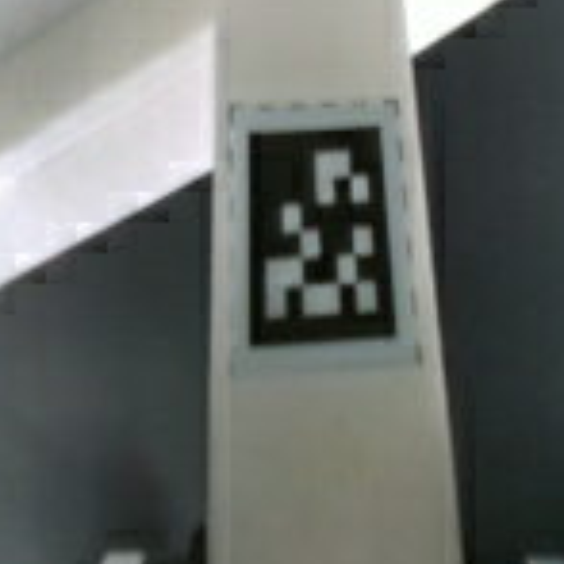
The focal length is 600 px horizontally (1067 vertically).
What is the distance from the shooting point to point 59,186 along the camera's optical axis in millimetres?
182

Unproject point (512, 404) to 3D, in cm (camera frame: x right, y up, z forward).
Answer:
(11.9, -3.6, 31.1)

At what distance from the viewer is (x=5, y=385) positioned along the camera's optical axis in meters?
0.286

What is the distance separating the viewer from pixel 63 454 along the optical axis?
1.040 feet

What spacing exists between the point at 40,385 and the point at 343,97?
0.767 ft

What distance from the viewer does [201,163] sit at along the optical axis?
0.586ft

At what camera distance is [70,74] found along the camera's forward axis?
0.171m

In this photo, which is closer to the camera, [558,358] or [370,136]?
[370,136]

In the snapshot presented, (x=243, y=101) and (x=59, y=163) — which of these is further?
(x=59, y=163)

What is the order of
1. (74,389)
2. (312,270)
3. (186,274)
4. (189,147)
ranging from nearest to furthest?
(312,270) < (189,147) < (186,274) < (74,389)

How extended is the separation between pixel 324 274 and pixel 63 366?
22.3cm

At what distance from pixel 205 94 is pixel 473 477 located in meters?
0.241

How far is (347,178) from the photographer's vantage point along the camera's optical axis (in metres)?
0.089

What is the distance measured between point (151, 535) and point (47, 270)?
0.482 feet

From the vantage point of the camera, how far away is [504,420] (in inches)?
12.51

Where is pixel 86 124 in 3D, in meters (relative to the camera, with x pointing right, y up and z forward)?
(-0.055, 0.025, 0.172)

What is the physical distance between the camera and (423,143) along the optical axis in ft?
0.728

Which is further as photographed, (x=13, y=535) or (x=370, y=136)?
(x=13, y=535)

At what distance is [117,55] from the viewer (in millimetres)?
167

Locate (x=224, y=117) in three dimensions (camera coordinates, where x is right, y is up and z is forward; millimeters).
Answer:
(-9, 14, 91)

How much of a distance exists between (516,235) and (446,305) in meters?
0.035

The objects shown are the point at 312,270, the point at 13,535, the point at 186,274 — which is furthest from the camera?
the point at 13,535
